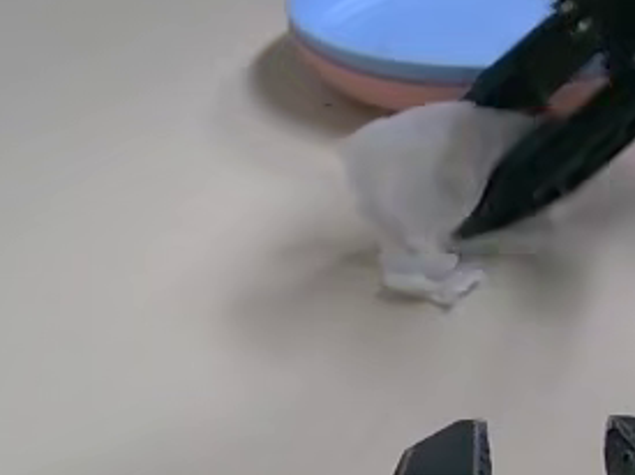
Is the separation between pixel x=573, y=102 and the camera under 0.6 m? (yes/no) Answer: Yes
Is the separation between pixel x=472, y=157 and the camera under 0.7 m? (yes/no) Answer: Yes
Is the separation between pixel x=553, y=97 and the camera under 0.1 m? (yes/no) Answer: No
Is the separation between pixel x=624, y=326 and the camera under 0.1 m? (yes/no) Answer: No
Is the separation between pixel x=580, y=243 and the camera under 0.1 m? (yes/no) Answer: No
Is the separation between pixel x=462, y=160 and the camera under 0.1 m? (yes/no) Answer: No
